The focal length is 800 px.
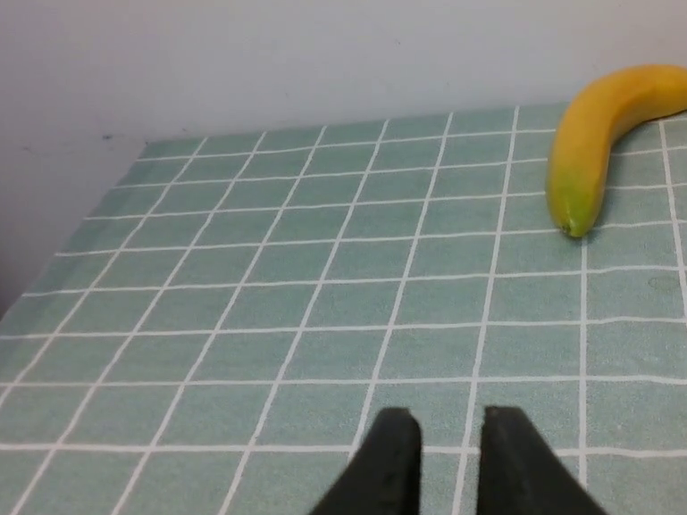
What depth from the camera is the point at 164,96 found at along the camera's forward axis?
0.625m

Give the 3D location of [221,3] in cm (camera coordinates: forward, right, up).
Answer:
(56.8, -8.3, 17.4)

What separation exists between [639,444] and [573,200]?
5.88 inches

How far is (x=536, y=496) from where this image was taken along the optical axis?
87 mm

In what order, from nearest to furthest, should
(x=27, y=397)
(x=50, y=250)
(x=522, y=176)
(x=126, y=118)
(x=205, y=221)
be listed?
(x=27, y=397) → (x=522, y=176) → (x=205, y=221) → (x=126, y=118) → (x=50, y=250)

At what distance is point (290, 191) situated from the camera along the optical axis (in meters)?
0.530

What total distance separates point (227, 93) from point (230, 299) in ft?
0.732

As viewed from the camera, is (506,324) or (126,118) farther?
(126,118)

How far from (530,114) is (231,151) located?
8.52 inches

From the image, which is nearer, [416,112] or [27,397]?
[27,397]

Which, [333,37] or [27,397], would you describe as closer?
[27,397]

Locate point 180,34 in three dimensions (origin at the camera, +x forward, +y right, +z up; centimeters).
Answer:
(59.0, -11.4, 15.8)

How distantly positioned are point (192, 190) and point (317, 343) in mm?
208

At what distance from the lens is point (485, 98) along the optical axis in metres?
0.569

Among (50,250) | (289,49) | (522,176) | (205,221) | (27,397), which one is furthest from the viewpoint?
(50,250)

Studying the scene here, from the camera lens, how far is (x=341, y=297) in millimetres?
421

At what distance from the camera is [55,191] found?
70.6 centimetres

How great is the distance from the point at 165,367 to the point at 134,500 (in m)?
0.081

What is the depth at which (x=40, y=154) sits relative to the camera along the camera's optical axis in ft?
2.246

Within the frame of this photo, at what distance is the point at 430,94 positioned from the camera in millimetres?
577

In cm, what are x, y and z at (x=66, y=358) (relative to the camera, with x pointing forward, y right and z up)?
(43.5, -14.1, -5.2)

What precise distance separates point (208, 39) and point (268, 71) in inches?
1.81

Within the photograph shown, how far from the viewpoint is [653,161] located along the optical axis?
45.8 centimetres
